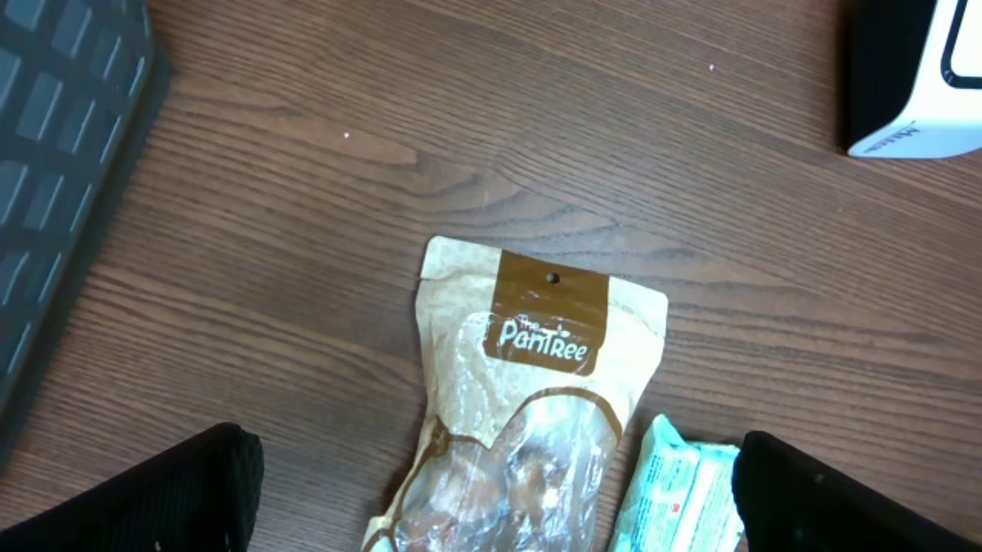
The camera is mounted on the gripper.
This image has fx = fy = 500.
Prompt: Suppose the photo is turned upside down. Does the white barcode scanner at pixel (915, 52) end up nearer the bottom than the teal packet at pixel (680, 519)? Format: JSON
Response: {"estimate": "yes"}

Prompt: Which side of the frame, left or right, would you cut away to lose the teal packet at pixel (680, 519) while keeping the white barcode scanner at pixel (915, 52)? Format: JSON
Response: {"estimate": "left"}

Prompt: Which way should I push the white barcode scanner at pixel (915, 52) to get it closer to the teal packet at pixel (680, 519): left or right, from the camera's view? Format: JSON
Response: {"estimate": "left"}

